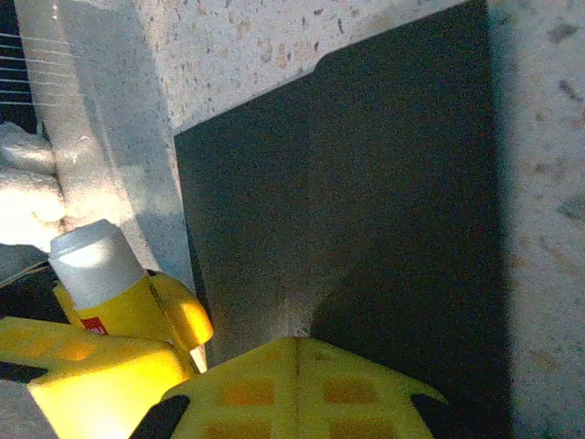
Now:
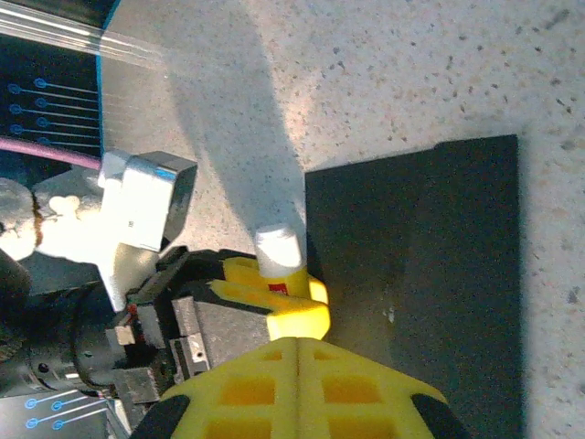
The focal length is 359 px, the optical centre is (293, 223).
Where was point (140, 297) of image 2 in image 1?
out of view
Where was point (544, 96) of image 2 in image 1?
[530, 72]
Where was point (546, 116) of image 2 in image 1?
[530, 126]
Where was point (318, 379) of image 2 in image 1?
on the gripper
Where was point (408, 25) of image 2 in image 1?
out of view
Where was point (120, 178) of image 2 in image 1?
moved
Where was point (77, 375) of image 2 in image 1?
out of view
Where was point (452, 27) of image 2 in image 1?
out of view
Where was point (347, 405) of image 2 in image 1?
on the gripper
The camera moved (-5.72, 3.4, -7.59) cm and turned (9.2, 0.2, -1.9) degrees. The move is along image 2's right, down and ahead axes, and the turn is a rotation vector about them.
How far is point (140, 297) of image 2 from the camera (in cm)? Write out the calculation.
Same point in image 1: out of view, so can't triangulate
Depth ≈ 16.7 cm
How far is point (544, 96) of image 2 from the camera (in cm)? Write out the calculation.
Same point in image 1: (530, 72)
Lens distortion: small
With the camera's turn undone = (530, 72) rotated by (-9.2, -0.2, 1.9) degrees = (520, 144)
Shift in y = 144 − 96 = 48 px
Pixels from centre = 144 − 223 = -79 px
Depth = (focal length × move down − pixels from centre × move ahead) / shift = (359 × 3.4 − (-79) × (-7.59)) / 48 = (1220.6 − 599.61) / 48 = 620.99 / 48 = 12.9 cm
